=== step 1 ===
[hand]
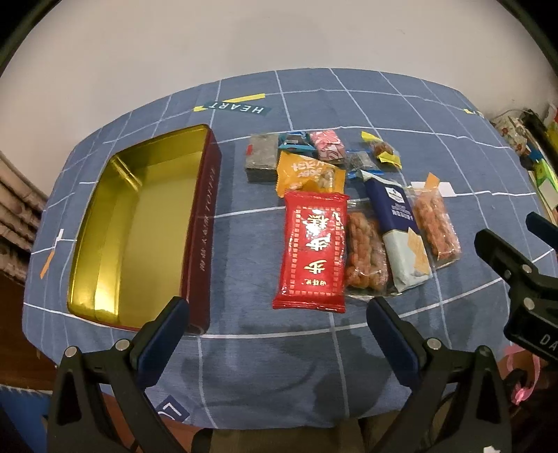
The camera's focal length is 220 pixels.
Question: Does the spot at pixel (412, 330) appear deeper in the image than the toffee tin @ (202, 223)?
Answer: no

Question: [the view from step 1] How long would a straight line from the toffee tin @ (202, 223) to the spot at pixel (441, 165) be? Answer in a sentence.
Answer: The direct distance between the toffee tin @ (202, 223) and the spot at pixel (441, 165) works out to 32.2 centimeters.

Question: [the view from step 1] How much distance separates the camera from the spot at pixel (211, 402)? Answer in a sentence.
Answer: In camera coordinates, the spot at pixel (211, 402) has a depth of 14.5 centimeters.

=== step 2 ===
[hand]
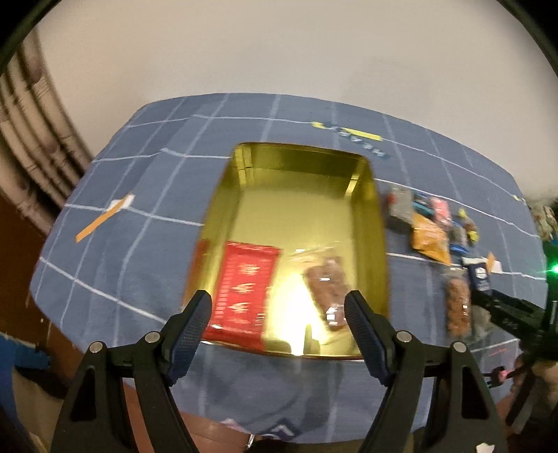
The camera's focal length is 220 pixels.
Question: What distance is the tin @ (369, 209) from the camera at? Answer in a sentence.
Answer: The estimated depth of the tin @ (369, 209) from the camera is 23.7 centimeters.

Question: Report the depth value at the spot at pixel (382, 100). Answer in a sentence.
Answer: The distance between the lens and the spot at pixel (382, 100) is 37.8 centimeters.

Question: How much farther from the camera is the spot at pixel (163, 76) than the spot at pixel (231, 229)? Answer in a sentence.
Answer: Seen from the camera, the spot at pixel (163, 76) lies further off than the spot at pixel (231, 229) by about 13.6 centimeters.

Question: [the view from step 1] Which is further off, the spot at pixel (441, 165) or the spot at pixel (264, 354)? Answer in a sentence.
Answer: Between the spot at pixel (441, 165) and the spot at pixel (264, 354), the greater distance from the camera belongs to the spot at pixel (441, 165).

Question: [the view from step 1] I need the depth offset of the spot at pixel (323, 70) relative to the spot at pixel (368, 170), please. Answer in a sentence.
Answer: The difference in camera distance, the spot at pixel (323, 70) minus the spot at pixel (368, 170), is 15.0 centimeters.

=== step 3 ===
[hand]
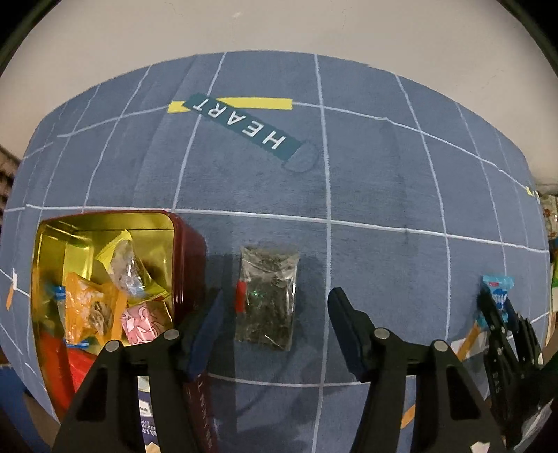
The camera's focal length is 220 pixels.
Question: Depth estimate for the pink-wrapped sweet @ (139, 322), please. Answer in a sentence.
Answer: The estimated depth of the pink-wrapped sweet @ (139, 322) from the camera is 11.3 centimeters.

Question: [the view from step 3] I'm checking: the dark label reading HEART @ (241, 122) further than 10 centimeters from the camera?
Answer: yes

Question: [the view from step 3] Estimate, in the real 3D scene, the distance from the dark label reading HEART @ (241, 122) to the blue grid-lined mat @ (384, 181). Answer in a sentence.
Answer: The vector from the dark label reading HEART @ (241, 122) to the blue grid-lined mat @ (384, 181) has a length of 14.2 centimeters.

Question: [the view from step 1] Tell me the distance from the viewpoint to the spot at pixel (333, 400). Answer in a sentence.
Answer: The camera sees the spot at pixel (333, 400) at a depth of 13.9 centimeters.

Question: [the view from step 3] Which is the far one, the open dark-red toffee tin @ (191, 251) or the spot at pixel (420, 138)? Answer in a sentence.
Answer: Of the open dark-red toffee tin @ (191, 251) and the spot at pixel (420, 138), the more remote from the camera is the spot at pixel (420, 138).

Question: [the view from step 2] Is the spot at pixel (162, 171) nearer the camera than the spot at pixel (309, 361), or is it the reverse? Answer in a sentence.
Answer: Of the spot at pixel (309, 361) and the spot at pixel (162, 171), the one nearer the lens is the spot at pixel (309, 361).

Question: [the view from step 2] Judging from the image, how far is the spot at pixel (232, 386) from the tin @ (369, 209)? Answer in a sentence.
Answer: Between the spot at pixel (232, 386) and the tin @ (369, 209), the distance is 24.3 centimeters.

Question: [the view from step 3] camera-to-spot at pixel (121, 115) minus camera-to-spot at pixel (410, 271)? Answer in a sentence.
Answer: The extra depth of the spot at pixel (121, 115) over the spot at pixel (410, 271) is 3.5 centimeters.

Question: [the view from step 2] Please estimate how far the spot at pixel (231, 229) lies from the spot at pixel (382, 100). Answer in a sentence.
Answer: The direct distance between the spot at pixel (231, 229) and the spot at pixel (382, 100) works out to 44.4 centimeters.

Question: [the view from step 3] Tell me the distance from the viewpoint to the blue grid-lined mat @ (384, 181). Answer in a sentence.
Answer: From the lens, the blue grid-lined mat @ (384, 181) is about 17.0 centimeters away.

